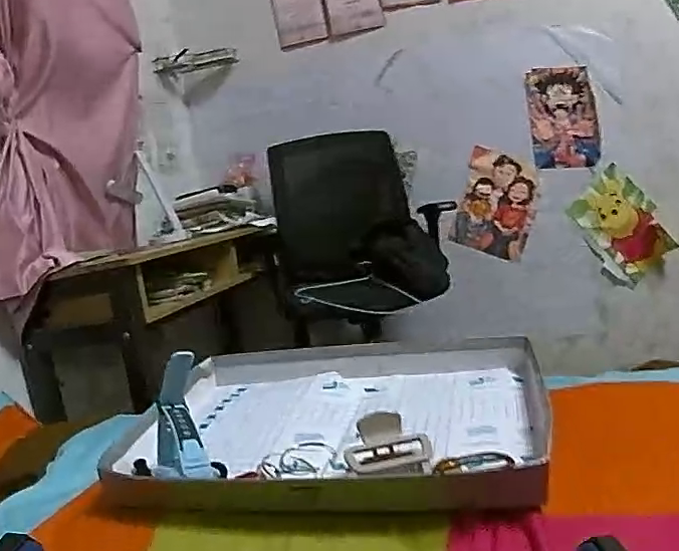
Input: Say which is nearer to the lens: the surface at [61, 501] or the surface at [479, 422]. Use a full sentence.
Output: Measured from the camera, the closer of the surface at [61, 501] and the surface at [479, 422] is the surface at [479, 422].
Input: what's the real distance the surface at [463, 99] to the surface at [355, 193]
Use a full sentence.
Output: A string stretched from the surface at [463, 99] to the surface at [355, 193] would measure 54 centimeters.
Input: Which has the larger depth value, the surface at [423, 272] or the surface at [227, 366]? Use a full sentence.
Output: Of the surface at [423, 272] and the surface at [227, 366], the one with the larger depth is the surface at [423, 272].
